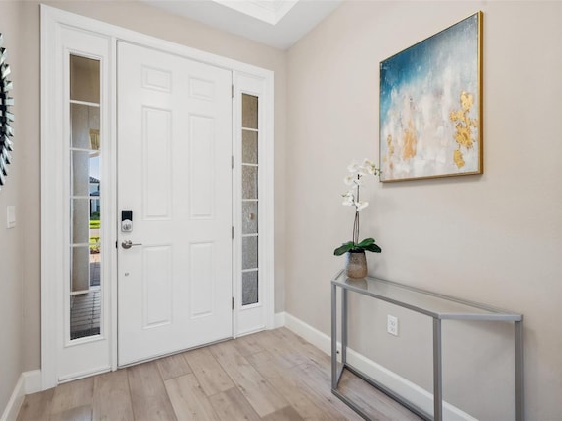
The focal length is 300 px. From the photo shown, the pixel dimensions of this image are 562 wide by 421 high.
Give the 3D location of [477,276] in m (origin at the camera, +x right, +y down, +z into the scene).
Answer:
(0.94, 0.32, 1.43)

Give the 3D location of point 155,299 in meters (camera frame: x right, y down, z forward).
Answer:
(-0.95, 0.68, 2.27)

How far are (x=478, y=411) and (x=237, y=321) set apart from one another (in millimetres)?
1783

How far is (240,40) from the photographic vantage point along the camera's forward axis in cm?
263

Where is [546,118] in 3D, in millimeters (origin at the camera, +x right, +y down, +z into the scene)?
(1072, -373, 1199)

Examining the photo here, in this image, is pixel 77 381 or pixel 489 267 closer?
pixel 489 267

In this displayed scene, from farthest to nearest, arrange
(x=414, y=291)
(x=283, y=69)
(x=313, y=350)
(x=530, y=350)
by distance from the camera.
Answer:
(x=283, y=69) > (x=313, y=350) > (x=414, y=291) > (x=530, y=350)

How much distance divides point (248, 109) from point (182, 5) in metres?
0.89

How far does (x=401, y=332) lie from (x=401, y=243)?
1.77 feet

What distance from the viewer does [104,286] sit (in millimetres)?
2092

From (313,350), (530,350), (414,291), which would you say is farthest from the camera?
(313,350)

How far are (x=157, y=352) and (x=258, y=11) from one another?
276 centimetres

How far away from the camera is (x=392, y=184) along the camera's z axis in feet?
6.07

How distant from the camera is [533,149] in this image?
124cm

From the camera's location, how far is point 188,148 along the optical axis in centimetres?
239

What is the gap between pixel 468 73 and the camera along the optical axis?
1.43 metres

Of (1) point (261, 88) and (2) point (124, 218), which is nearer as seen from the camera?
(2) point (124, 218)

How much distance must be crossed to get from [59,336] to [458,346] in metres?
2.37

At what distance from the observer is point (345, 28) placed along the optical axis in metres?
2.19

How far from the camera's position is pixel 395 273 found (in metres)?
1.83

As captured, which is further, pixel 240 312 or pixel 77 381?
pixel 240 312

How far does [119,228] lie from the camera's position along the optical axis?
2.13 m

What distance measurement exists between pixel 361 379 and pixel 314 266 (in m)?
0.89
